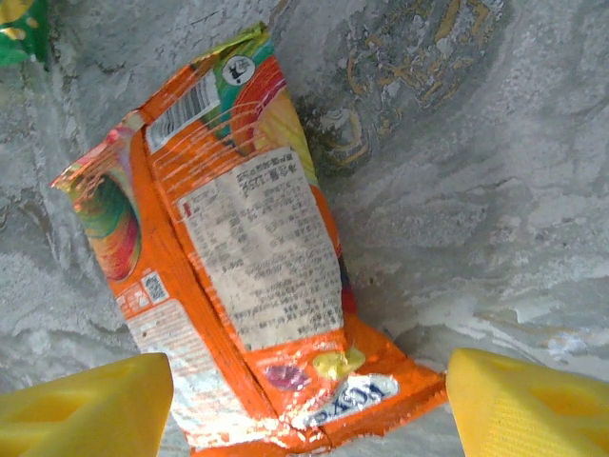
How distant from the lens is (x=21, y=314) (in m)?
0.239

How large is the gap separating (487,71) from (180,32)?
0.121 m

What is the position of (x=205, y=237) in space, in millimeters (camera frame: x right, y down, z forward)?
(-35, 3, 129)

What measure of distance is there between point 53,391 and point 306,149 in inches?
3.69

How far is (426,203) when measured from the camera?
5.13 inches

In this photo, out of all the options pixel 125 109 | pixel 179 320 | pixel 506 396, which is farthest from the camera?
pixel 125 109

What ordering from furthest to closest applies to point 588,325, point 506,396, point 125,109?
1. point 125,109
2. point 588,325
3. point 506,396

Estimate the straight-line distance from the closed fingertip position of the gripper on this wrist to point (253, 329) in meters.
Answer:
0.041

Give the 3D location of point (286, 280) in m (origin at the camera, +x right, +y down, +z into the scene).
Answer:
(-0.006, 0.017, 0.120)

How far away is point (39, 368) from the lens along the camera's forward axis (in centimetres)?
24.3

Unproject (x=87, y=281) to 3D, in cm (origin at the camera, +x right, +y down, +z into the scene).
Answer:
(-12.3, 3.0, 20.8)

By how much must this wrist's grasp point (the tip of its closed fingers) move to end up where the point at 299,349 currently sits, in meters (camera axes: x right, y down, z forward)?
(-0.003, 0.005, 0.030)

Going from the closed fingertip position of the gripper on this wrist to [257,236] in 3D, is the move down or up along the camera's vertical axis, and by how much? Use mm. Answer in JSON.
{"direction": "up", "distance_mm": 33}

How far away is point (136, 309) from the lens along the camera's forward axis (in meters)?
0.160

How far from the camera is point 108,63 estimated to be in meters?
0.173

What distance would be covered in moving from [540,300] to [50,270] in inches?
9.79

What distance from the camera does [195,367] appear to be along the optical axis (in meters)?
0.150

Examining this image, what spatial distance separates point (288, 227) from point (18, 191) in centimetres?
19.3

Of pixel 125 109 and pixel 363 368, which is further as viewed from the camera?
pixel 125 109

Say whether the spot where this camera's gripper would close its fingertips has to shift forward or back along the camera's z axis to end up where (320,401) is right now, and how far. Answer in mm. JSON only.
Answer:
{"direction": "forward", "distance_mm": 36}

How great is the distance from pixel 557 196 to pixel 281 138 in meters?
0.088

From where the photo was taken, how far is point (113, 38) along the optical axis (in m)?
0.169

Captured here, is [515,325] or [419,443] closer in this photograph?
[515,325]

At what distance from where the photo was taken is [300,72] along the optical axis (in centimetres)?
13.9

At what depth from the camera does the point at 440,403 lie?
130 mm

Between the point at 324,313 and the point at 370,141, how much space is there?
0.063 meters

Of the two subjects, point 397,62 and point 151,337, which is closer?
point 397,62
